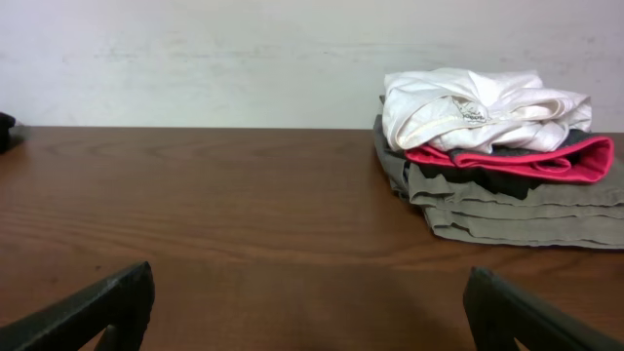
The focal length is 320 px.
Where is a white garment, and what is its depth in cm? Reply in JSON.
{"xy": [453, 108], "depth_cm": 36.0}
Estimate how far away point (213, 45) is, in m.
0.56
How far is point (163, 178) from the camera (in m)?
0.47
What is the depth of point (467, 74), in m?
0.43
